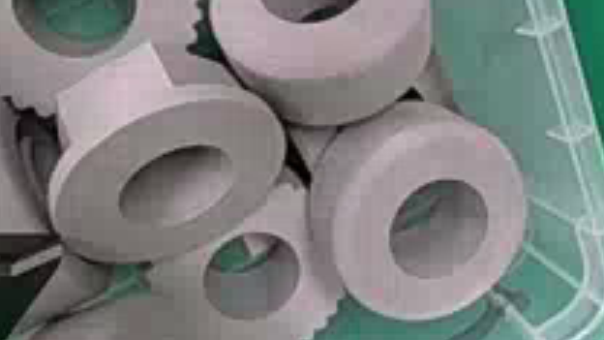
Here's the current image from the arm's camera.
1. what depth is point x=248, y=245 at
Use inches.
Around 15.0 in.
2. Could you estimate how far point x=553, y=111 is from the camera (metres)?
It's roughly 0.245 m from the lens.
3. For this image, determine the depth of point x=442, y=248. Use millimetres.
Around 311 mm.
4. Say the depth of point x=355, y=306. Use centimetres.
Close to 36.6 cm.
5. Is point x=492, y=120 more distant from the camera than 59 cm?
No
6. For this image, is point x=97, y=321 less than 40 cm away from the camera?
Yes
